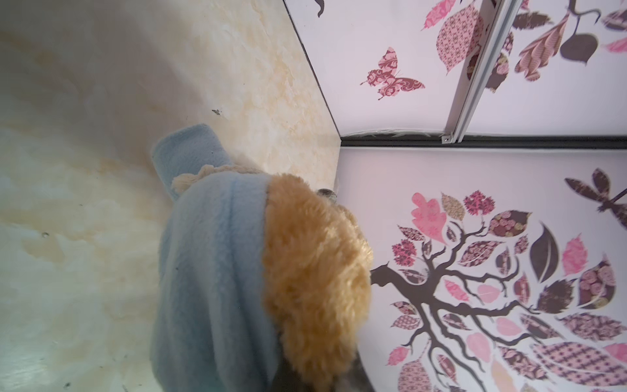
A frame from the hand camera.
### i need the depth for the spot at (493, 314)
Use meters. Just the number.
0.626

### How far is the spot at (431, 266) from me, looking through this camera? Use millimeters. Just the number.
716

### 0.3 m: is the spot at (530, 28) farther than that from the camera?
yes

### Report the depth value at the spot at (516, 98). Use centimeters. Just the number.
60.5

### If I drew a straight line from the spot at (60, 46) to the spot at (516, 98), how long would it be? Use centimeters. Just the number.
87.8

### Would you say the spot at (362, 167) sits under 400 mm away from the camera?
no

